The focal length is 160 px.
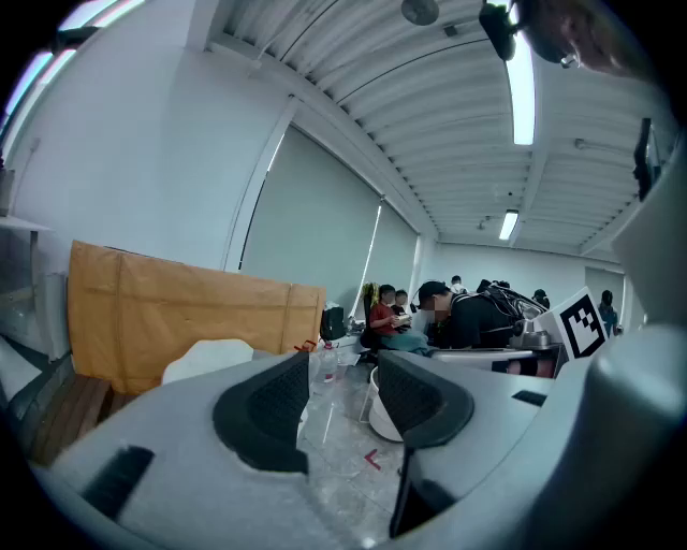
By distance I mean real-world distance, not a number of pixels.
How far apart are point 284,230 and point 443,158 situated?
2094 mm

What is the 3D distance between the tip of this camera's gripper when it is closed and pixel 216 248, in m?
1.221

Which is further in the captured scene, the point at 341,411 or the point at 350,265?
the point at 350,265

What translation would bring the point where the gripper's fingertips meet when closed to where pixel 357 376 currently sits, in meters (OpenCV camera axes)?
(0.156, 1.161, 1.576)

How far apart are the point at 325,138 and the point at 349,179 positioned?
586 mm

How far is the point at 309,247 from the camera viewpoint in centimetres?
163.4

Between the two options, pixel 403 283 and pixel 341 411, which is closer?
pixel 341 411

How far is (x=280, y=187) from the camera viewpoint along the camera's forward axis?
1.326 meters

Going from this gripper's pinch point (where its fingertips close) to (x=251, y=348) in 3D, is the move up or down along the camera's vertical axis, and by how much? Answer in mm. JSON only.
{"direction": "down", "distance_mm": 503}

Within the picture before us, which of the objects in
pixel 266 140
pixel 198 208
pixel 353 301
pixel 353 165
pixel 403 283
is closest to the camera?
pixel 198 208

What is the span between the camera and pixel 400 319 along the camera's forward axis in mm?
1915

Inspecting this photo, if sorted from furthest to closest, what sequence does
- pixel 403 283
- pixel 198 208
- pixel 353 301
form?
1. pixel 403 283
2. pixel 353 301
3. pixel 198 208

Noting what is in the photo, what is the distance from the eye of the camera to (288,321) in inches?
51.87

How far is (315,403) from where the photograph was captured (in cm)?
117.3

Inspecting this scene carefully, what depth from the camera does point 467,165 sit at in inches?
61.36

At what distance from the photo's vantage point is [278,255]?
4.616ft

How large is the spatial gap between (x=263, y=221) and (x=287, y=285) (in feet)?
1.899

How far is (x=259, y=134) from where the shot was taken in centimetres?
96.9

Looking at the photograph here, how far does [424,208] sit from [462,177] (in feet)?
3.885

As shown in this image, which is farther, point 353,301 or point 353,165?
point 353,301

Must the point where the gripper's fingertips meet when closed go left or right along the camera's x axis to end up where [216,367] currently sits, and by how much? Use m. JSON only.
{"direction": "left", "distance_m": 0.790}

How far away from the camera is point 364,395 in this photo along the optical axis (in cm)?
137.6

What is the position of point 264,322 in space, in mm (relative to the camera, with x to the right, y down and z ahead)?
(-619, 400, 1167)

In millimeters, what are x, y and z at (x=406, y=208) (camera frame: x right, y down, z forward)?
(1127, -1135, 2717)

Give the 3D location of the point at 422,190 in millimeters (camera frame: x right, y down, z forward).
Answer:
(1325, -1370, 2419)

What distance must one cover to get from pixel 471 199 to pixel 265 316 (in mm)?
3303

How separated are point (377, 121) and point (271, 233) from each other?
1652 mm
